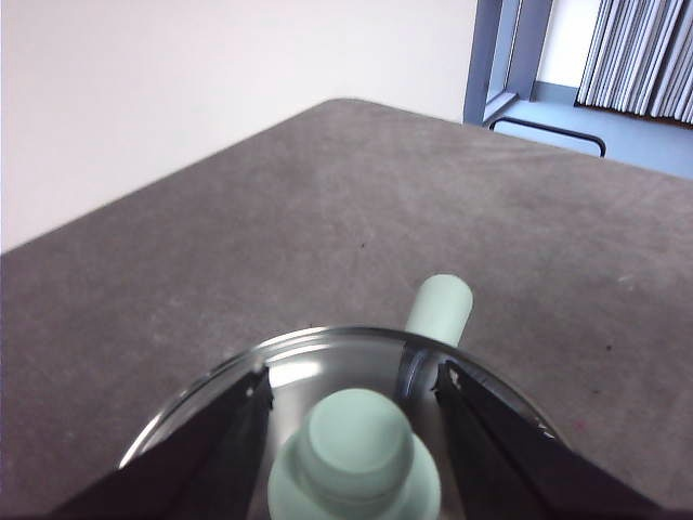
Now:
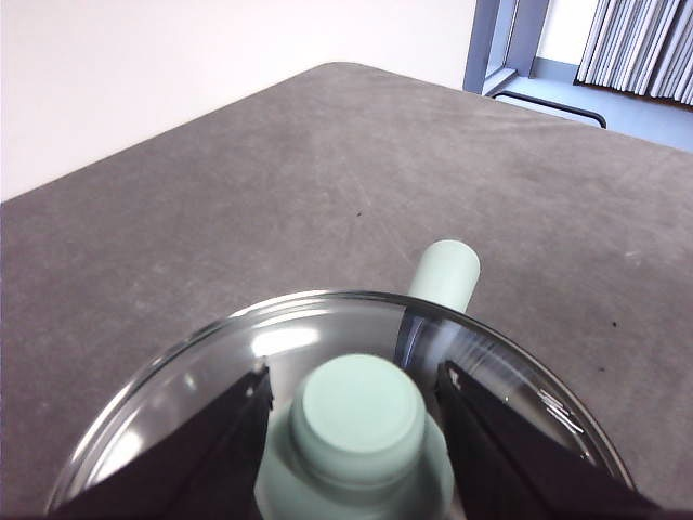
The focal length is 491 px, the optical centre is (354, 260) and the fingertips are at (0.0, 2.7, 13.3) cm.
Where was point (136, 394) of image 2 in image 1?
[165, 426]
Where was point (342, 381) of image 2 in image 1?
[341, 412]
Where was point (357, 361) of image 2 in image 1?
[355, 395]
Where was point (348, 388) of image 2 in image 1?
[348, 420]
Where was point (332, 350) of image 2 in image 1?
[337, 382]
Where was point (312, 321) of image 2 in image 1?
[317, 354]
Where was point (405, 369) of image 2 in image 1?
[402, 399]
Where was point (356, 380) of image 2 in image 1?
[353, 411]
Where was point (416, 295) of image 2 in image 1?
[413, 329]
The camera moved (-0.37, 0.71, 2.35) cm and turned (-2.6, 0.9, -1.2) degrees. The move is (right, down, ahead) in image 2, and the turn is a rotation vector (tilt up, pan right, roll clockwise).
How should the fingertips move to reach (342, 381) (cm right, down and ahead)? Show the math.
In image 1: (341, 412)
Lens distortion: small
Corrected for the turn = (341, 412) rotated by (2.6, -0.9, 1.2) degrees = (331, 388)
Disparity in x = 331 − 342 = -11 px
Pixels from centre = 331 − 354 = -23 px
Depth = (focal length × move right − pixels from centre × move ahead) / disparity = (491 × (-0.37) − (-23) × 2.35) / (-11) = (-181.67 − (-54.05)) / (-11) = -127.62 / (-11) = 11.6 cm
Right of the camera = (x − centre x) × depth / focal length = (342 − 354) × 11.6 / 491 = -0.3 cm
Down from the camera = (y − centre y) × depth / focal length = (381 − 260) × 11.6 / 491 = 2.9 cm
Offset = (right, down, depth) − fingertips = (-0.3, 2.9, 11.6) − (0.0, 2.7, 13.3) = (-0.3, 0.2, -1.7) cm
Between the fingers? yes
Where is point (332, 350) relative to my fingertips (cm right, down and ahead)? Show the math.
In image 1: (337, 382)
Lens distortion: small
Corrected for the turn = (337, 382) rotated by (2.6, -0.9, 1.2) degrees = (327, 358)
Disparity in y = 358 − 350 = 8 px, too small to triangulate
Estimated depth ≈ 18.2 cm
Right of the camera = (x − centre x) × depth / focal length = (332 − 354) × 18.2 / 491 = -0.8 cm
Down from the camera = (y − centre y) × depth / focal length = (350 − 260) × 18.2 / 491 = 3.3 cm
Offset = (right, down, depth) − fingertips = (-0.8, 3.3, 18.2) − (0.0, 2.7, 13.3) = (-0.8, 0.6, 4.9) cm
Between the fingers? no
